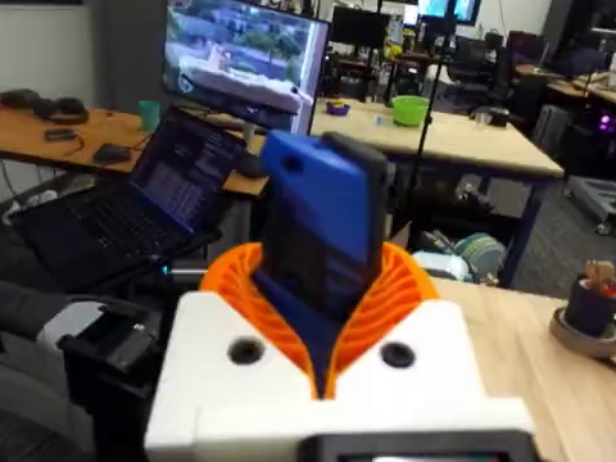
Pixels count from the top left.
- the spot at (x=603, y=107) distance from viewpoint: 15 feet
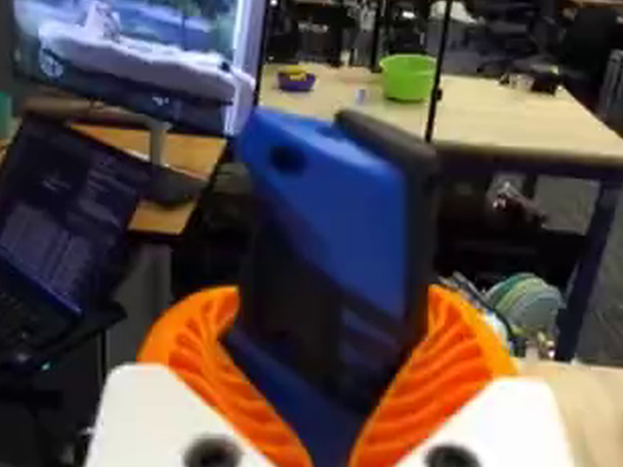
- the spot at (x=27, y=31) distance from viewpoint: 6 feet
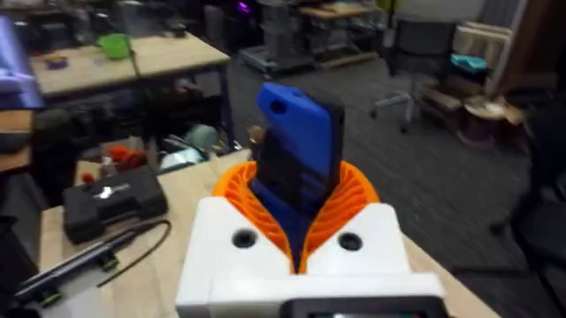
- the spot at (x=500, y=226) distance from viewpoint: 7 feet
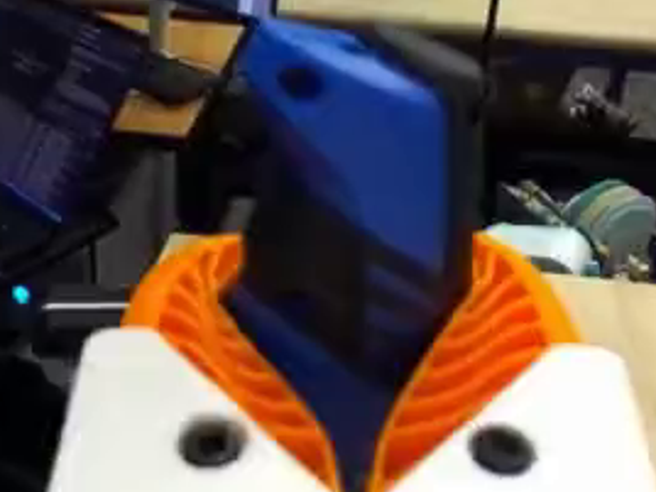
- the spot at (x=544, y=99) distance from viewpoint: 9 feet
